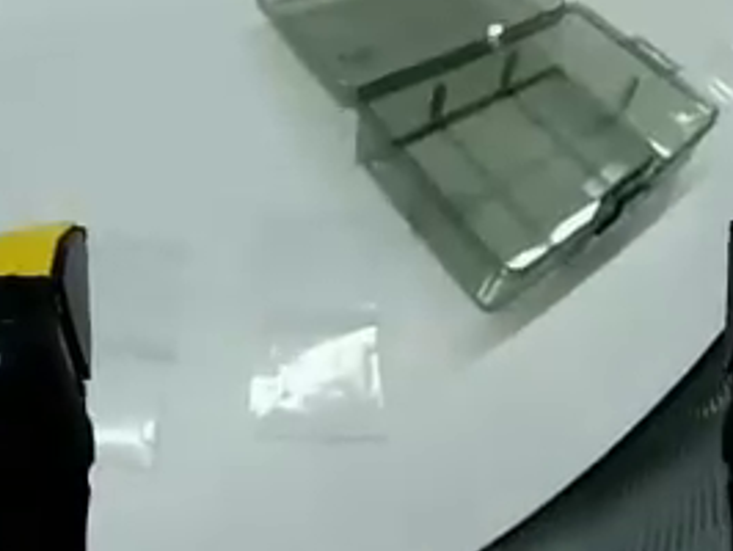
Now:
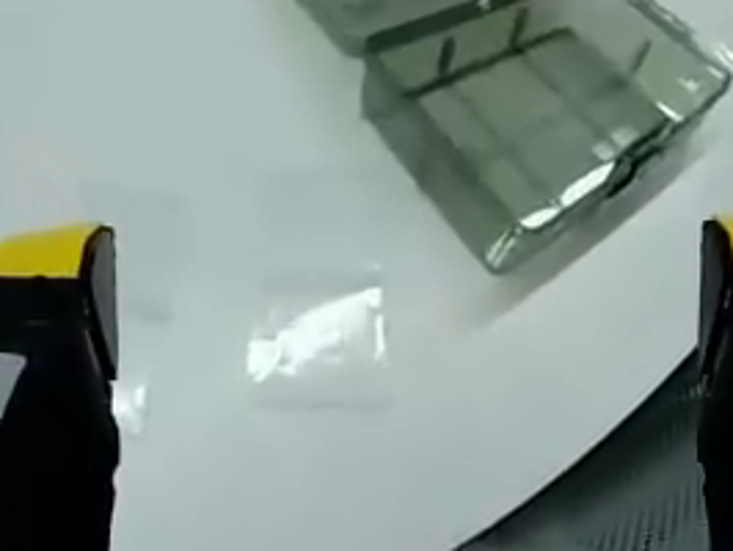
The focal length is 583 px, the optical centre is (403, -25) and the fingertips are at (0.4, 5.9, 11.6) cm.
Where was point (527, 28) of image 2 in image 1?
[517, 70]
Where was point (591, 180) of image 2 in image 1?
[580, 218]
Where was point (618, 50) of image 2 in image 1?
[607, 88]
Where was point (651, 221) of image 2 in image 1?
[638, 257]
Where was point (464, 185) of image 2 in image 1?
[453, 229]
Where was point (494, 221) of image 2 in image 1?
[481, 263]
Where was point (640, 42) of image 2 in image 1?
[628, 79]
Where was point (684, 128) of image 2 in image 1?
[672, 164]
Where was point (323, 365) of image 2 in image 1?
[323, 399]
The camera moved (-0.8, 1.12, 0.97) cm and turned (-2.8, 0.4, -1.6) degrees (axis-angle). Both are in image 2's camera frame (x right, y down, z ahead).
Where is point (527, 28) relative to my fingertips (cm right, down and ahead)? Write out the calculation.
In image 1: (517, 70)
Lens distortion: small
Without the rotation = (517, 70) rotated by (2.8, -0.4, 1.6) degrees = (510, 44)
Disparity in x = 510 − 527 = -17 px
Pixels from centre = 510 − 403 = 107 px
Depth = (focal length × move right − pixels from centre × move ahead) / disparity = (583 × (-0.8) − 107 × 0.97) / (-17) = (-466.4 − 103.79) / (-17) = -570.19 / (-17) = 33.5 cm
Right of the camera ≈ 7.3 cm
Down from the camera ≈ 3.1 cm
From the fingertips = (right, down, depth) − fingertips = (7.3, 3.1, 33.5) − (0.4, 5.9, 11.6) = (6.9, -2.8, 21.9) cm
Between the fingers? no
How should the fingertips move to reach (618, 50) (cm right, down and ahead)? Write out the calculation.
In image 1: (607, 88)
Lens distortion: small
Without the rotation = (607, 88) rotated by (2.8, -0.4, 1.6) degrees = (598, 64)
Disparity in x = 598 − 618 = -20 px
Pixels from centre = 598 − 403 = 195 px
Depth = (focal length × move right − pixels from centre × move ahead) / disparity = (583 × (-0.8) − 195 × 0.97) / (-20) = (-466.4 − 189.15) / (-20) = -655.55 / (-20) = 32.8 cm
Right of the camera ≈ 12.8 cm
Down from the camera ≈ 4.5 cm
From the fingertips = (right, down, depth) − fingertips = (12.8, 4.5, 32.8) − (0.4, 5.9, 11.6) = (12.4, -1.4, 21.2) cm
Between the fingers? no
